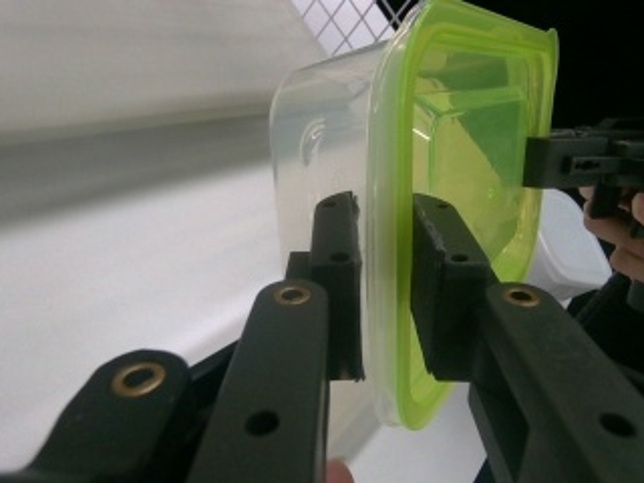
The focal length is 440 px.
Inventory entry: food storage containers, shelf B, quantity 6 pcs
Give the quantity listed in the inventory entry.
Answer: 6 pcs
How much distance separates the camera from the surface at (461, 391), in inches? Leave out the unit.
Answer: 12.9
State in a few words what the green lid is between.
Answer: The black gripper jaws
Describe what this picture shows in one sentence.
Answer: Black gripper jaws hold the edge of a clear plastic container with a bright green lid, in front of a white surface, while another black gripper and part of a hand appear at the right.
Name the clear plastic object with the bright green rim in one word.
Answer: Container
